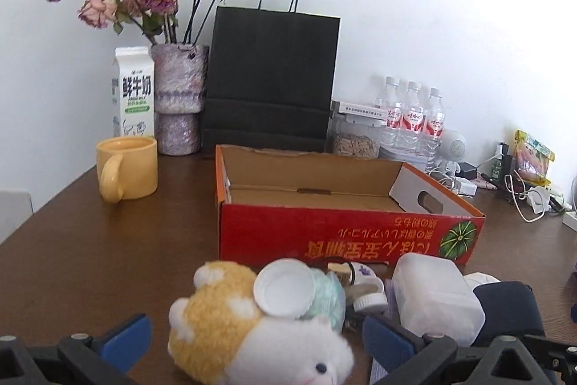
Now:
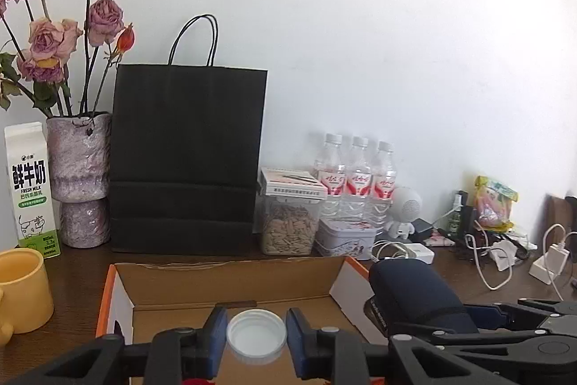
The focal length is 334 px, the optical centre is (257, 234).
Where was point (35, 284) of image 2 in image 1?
[149, 158]
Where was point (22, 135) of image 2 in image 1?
[132, 56]
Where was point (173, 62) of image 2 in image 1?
[261, 8]
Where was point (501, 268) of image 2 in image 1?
[536, 211]
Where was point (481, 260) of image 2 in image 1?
[519, 202]
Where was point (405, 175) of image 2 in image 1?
[452, 122]
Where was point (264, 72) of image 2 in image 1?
[338, 19]
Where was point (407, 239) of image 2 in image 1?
[454, 175]
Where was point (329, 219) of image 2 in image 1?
[388, 147]
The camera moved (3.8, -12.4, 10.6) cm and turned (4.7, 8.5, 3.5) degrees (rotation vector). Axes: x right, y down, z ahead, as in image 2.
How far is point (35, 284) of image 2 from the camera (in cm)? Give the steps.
Same point in image 1: (149, 158)
Lens distortion: too large to triangulate
Depth by eye ≈ 33.1 cm
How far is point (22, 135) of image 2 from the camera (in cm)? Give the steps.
Same point in image 1: (132, 56)
Lens distortion: too large to triangulate
Depth by eye ≈ 42.0 cm
